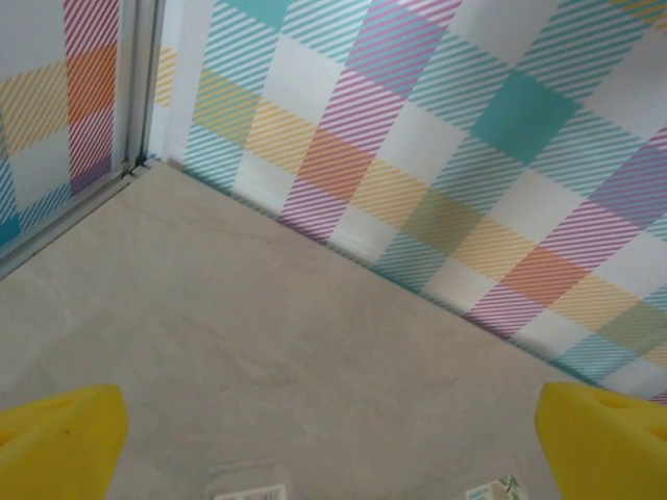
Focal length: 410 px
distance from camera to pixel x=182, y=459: 38 cm
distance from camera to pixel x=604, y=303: 60 cm
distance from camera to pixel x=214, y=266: 54 cm
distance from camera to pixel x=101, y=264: 48 cm
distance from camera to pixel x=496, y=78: 46 cm
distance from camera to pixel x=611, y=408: 8 cm
